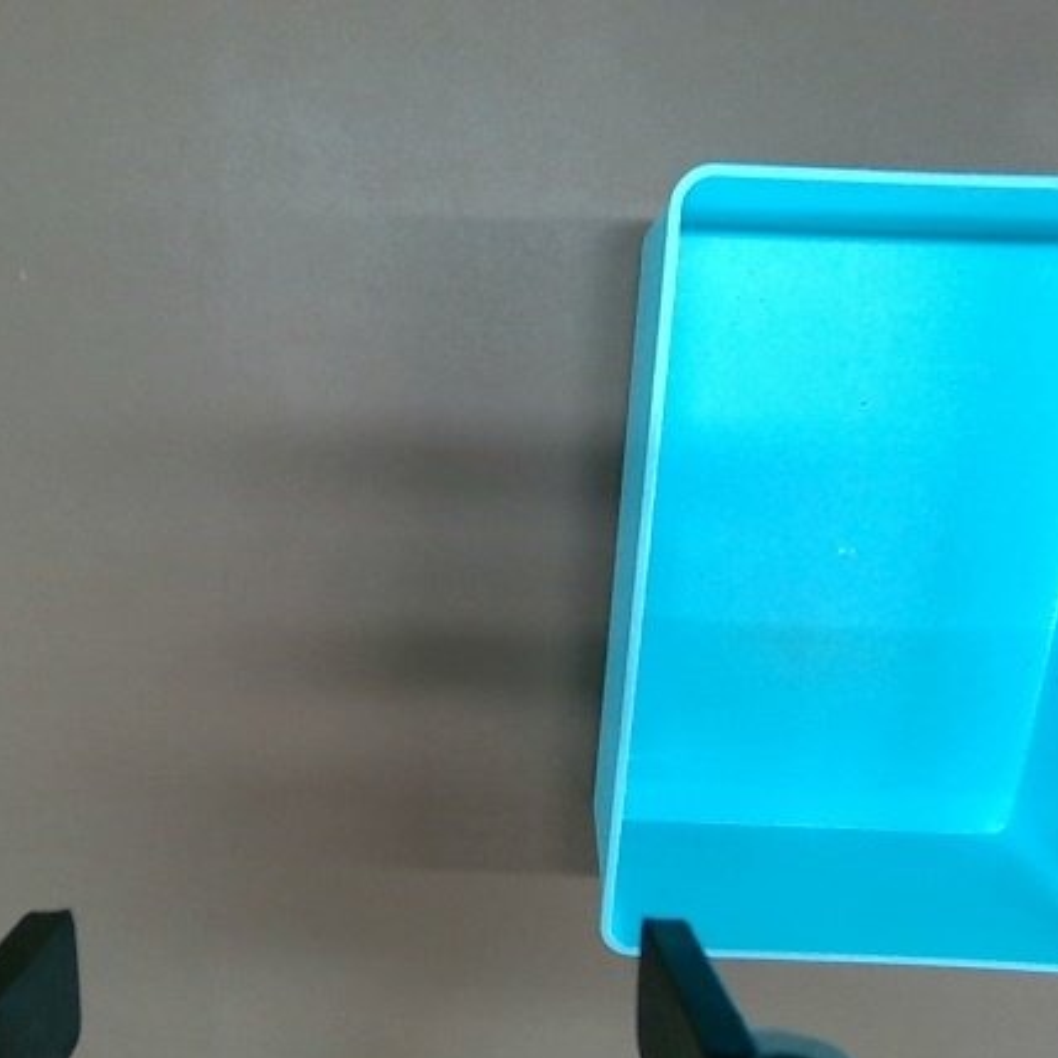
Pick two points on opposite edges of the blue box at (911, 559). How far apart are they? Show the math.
Physical size ~ 32.2 cm
Edges: (898, 961), (924, 175)
Apparent size = sqrt((924 - 898)**2 + (961 - 175)**2) = 786 px
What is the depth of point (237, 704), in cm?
50.0
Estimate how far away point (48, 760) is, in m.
0.512
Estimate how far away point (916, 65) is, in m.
0.405
